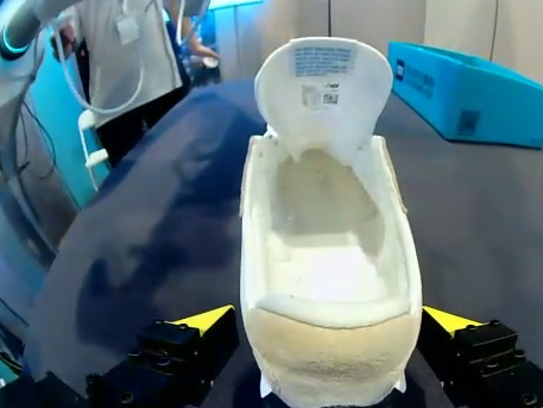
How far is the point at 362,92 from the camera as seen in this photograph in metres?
0.11

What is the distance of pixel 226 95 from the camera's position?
0.69 m

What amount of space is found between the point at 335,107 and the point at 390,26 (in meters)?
1.81

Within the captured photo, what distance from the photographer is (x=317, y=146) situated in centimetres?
13.6

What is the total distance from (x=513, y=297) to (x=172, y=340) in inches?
9.86

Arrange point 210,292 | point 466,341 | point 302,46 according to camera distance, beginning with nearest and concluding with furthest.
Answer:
point 466,341
point 302,46
point 210,292

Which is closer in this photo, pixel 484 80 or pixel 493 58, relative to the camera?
pixel 484 80

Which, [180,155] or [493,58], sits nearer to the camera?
[180,155]

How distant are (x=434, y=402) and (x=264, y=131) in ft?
1.44

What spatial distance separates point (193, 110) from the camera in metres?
0.64

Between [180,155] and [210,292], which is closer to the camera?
[210,292]

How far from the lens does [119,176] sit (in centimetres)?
42.0

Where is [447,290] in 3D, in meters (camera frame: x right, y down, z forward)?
(0.140, 0.071, 0.158)

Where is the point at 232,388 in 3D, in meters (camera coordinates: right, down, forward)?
(-0.035, 0.125, 0.139)

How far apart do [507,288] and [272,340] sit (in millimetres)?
219

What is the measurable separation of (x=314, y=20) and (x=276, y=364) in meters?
1.97

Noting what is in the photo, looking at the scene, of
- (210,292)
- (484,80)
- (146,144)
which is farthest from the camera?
(146,144)

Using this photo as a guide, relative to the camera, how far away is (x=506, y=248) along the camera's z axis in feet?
0.55

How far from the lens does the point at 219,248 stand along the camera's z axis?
24.1cm

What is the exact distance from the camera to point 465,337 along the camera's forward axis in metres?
0.06

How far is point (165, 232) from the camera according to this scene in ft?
0.90

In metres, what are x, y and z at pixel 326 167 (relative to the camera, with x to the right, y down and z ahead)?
(0.030, -0.021, 0.135)

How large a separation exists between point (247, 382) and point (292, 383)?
0.313 feet
